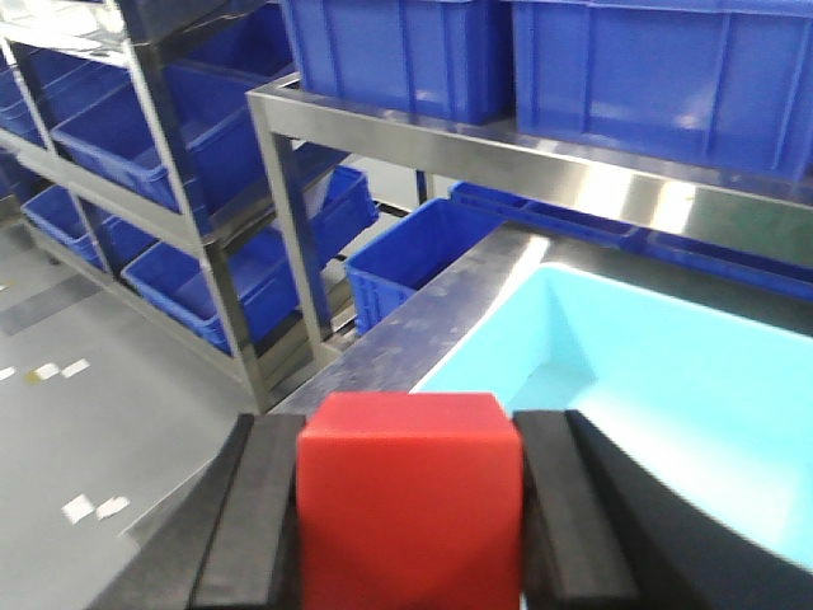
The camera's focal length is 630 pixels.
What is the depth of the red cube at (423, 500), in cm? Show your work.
Actual size ≈ 3.3 cm
Edge pixels: (297, 500), (522, 500)
Apparent size = 522 − 297 = 225 px
Depth = focal length × actual size ÷ apparent size = 630 × 3.3 ÷ 225 = 9.2 cm
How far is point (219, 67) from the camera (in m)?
1.458
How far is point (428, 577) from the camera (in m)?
0.096
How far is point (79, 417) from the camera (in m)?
1.548
